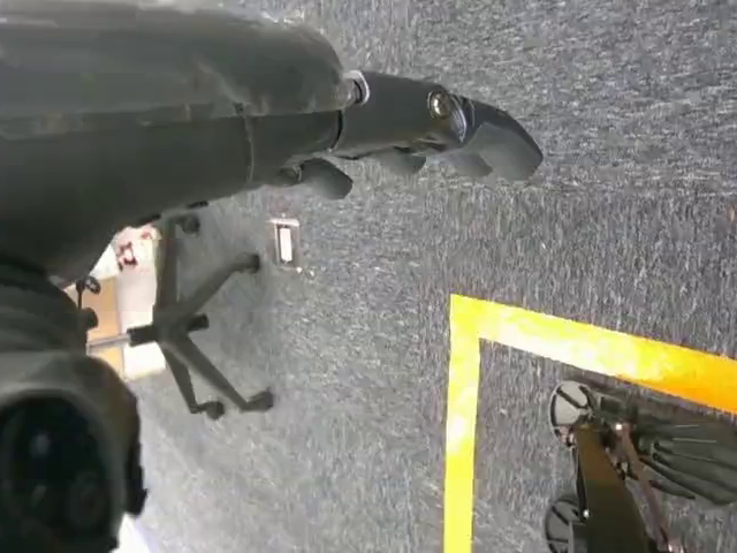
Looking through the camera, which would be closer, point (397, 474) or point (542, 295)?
point (542, 295)

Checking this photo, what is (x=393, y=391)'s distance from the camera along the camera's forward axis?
99.8 cm

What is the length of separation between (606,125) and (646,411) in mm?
358

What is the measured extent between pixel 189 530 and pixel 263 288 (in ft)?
4.502

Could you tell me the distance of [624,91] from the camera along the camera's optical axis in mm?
568

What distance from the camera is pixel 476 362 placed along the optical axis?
32.11 inches

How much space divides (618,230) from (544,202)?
11.3 centimetres

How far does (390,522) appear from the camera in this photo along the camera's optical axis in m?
1.066

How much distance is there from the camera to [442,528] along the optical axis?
94.1 centimetres

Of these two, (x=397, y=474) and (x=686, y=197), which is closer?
(x=686, y=197)

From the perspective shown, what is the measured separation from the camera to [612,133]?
1.929 ft

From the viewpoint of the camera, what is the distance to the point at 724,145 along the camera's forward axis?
498mm

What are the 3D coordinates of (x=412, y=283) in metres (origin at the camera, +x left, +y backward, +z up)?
(-0.083, -0.909, -0.014)

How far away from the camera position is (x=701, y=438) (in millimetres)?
540

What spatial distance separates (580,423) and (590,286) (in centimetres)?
17.7

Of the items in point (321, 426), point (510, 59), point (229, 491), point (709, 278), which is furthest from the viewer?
point (229, 491)

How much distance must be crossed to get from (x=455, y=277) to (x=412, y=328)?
15.5 centimetres

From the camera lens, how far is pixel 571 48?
61.1cm

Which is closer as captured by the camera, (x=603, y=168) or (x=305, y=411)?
(x=603, y=168)

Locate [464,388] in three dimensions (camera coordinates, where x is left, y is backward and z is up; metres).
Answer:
(-0.166, -0.843, -0.192)

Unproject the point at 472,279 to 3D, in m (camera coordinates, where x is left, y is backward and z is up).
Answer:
(-0.170, -0.798, -0.005)

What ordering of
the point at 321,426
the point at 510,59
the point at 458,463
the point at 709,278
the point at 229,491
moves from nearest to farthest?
the point at 709,278 < the point at 510,59 < the point at 458,463 < the point at 321,426 < the point at 229,491

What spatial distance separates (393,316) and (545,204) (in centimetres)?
39.3
